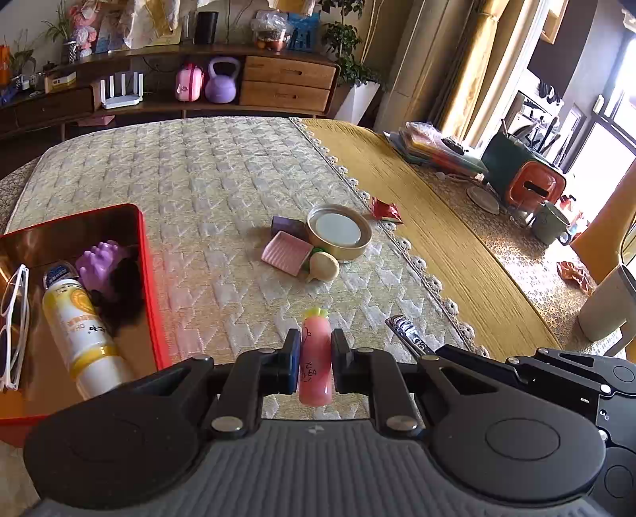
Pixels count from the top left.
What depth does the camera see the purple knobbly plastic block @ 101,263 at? 194 mm
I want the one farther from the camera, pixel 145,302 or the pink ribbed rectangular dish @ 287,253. The pink ribbed rectangular dish @ 287,253
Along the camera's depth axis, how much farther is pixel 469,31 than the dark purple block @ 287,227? 795 mm
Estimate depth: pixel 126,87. 1234 mm
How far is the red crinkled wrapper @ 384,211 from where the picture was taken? 390 mm
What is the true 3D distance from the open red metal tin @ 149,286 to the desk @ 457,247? 401 mm
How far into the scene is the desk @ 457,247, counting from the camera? 410 mm
